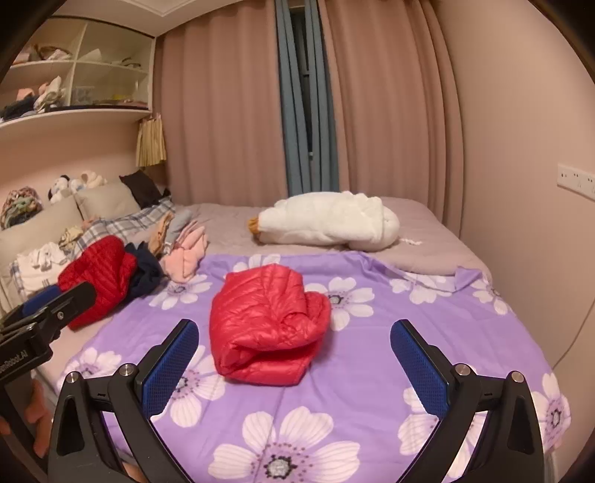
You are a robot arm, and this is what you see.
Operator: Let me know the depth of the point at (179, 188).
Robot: It's roughly 1.547 m from the lens.
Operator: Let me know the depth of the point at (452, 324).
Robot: It's roughly 0.529 m from the lens.
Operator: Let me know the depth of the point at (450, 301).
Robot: It's roughly 0.609 m from the lens.
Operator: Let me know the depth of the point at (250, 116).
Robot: It's roughly 1.299 m from the lens.
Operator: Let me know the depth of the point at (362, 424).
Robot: It's roughly 0.273 m from the lens.
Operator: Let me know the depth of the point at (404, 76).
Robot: It's roughly 1.038 m from the lens.
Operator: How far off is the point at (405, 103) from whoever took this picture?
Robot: It's roughly 1.122 m from the lens.
